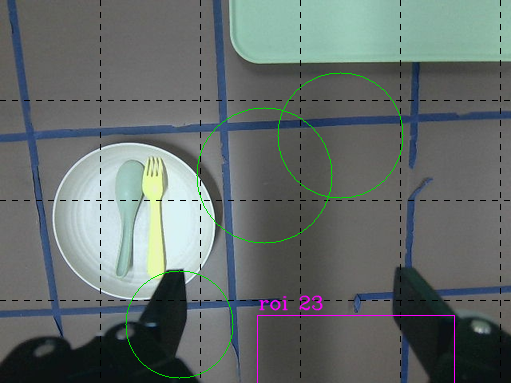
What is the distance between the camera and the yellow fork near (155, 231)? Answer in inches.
19.0in.
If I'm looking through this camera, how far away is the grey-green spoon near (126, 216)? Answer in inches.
18.8in.
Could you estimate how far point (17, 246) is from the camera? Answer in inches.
19.3in.
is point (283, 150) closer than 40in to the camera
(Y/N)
Y.
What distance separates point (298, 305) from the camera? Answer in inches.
20.2in.
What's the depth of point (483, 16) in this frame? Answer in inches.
17.7in.
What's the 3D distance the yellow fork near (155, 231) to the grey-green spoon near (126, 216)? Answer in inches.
1.7in.
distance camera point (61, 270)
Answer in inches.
19.6in.
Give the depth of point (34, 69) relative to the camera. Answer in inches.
17.7in.
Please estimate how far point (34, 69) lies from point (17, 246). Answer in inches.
9.1in.
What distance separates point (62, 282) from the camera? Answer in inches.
19.7in.
